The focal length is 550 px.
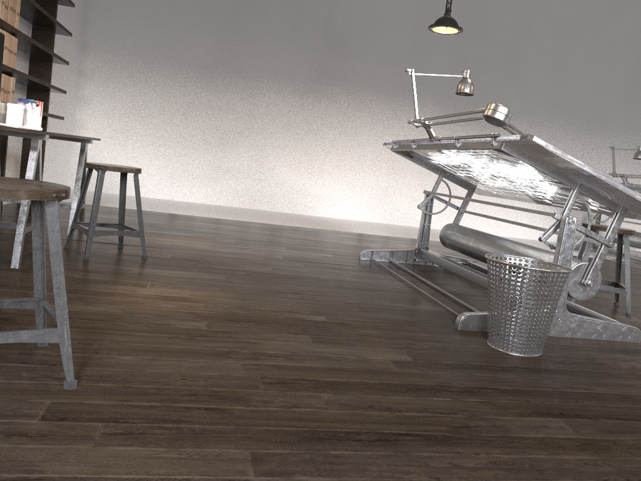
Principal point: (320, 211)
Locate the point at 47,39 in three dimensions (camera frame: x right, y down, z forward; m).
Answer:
(-2.46, -1.55, 4.98)

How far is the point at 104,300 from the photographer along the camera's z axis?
228 cm

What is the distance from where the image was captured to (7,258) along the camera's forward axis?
281 cm

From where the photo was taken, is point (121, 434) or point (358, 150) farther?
point (358, 150)

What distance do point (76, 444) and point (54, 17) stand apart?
188 inches

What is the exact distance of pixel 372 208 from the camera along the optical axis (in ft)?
25.2

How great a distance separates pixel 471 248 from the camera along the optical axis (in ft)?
12.3

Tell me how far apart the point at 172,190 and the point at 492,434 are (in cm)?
617

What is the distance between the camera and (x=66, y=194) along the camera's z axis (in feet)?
4.83

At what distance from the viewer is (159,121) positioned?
702 centimetres

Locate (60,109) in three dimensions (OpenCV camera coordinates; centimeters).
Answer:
(-288, -113, 614)

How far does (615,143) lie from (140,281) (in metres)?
7.84

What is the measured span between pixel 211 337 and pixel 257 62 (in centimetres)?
571

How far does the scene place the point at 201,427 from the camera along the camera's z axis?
4.41 ft

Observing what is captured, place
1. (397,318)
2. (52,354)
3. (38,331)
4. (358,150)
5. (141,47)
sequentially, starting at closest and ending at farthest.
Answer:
(38,331) → (52,354) → (397,318) → (141,47) → (358,150)

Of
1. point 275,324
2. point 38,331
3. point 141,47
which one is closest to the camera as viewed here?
point 38,331

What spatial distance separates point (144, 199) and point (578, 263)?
17.4ft

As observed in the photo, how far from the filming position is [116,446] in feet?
3.98

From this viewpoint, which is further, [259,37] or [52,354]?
[259,37]

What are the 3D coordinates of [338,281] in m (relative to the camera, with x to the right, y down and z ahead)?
(0.11, 0.42, 3.30)

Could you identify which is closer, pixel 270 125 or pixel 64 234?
pixel 64 234

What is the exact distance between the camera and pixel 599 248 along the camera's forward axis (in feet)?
8.99

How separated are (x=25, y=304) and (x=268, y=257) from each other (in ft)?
7.26
